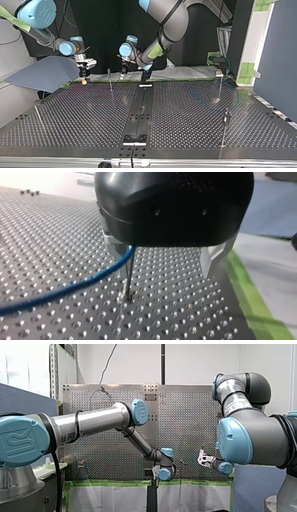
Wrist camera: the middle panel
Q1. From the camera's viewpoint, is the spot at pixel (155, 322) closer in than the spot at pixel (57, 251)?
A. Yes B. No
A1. A.

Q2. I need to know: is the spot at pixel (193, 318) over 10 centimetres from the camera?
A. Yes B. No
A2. A.

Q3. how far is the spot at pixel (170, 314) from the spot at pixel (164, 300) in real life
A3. 2.6 centimetres

